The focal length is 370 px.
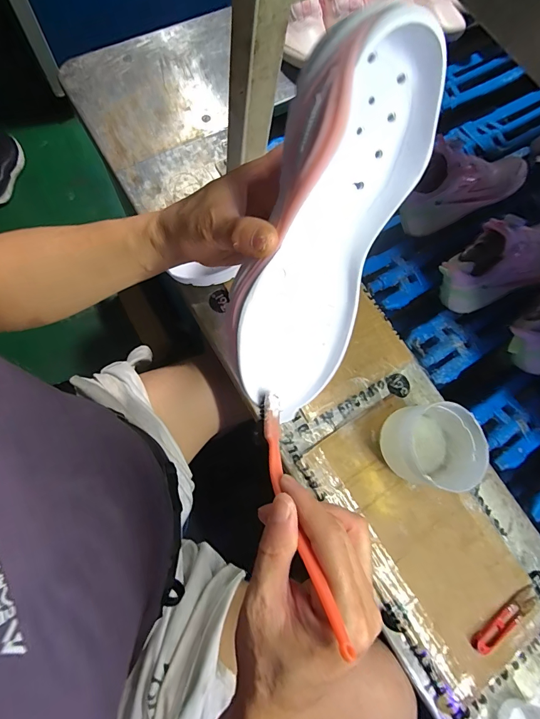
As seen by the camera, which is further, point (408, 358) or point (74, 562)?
point (408, 358)

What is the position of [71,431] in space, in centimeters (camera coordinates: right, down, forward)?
(-15.9, 5.6, 29.4)

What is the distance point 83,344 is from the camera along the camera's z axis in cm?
115.6

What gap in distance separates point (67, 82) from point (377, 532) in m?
0.800

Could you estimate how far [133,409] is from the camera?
0.529 meters

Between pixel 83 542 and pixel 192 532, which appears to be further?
pixel 192 532

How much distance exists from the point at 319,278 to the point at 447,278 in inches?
14.49

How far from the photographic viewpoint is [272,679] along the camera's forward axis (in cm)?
21.6

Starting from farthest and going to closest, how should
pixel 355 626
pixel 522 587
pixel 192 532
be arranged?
pixel 192 532 → pixel 522 587 → pixel 355 626

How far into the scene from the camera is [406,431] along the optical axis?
436mm

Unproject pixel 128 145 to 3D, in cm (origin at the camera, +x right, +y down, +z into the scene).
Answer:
(-22.0, -33.5, 53.8)

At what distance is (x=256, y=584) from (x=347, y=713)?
0.303 meters

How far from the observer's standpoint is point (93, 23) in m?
1.305

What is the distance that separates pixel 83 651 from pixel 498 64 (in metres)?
1.095

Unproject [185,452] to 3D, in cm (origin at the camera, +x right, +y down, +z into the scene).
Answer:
(-14.1, 15.1, 62.2)

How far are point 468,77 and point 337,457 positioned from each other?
2.628 ft

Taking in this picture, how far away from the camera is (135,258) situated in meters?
0.306

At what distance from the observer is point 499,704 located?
458 millimetres

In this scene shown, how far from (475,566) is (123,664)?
1.365ft

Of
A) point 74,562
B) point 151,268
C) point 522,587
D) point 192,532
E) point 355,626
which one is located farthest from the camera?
point 192,532

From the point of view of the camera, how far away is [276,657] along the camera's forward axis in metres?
0.215

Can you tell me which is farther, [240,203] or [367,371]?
[367,371]

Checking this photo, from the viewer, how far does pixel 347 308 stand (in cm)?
29.0
